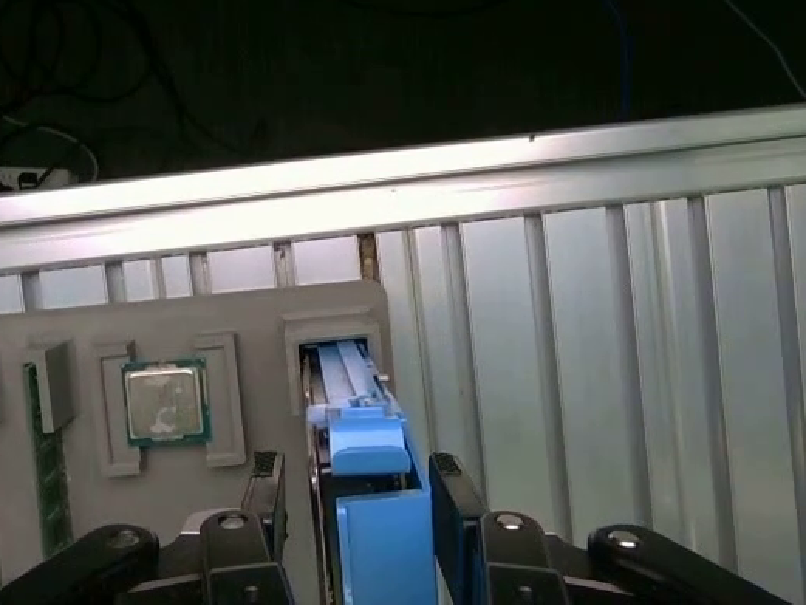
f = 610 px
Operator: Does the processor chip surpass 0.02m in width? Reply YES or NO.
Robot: YES
